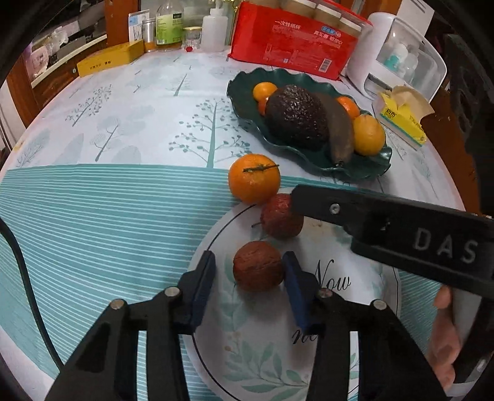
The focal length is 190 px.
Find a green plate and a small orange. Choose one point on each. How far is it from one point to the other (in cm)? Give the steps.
Green plate: at (361, 167), depth ≈ 18.7 cm
Small orange: at (254, 179), depth ≈ 12.9 cm
Gap across the image ≈ 13.0 cm
Depth gap = 18.7 − 12.9 = 5.8 cm
Total distance = √(gap across the image² + depth gap²) = √(13.0² + 5.8²) = 14.2 cm
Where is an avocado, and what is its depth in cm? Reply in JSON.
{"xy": [295, 117], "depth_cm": 15.1}
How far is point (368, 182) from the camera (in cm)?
19.5
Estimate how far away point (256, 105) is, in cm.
21.1
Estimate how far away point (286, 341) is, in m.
0.107
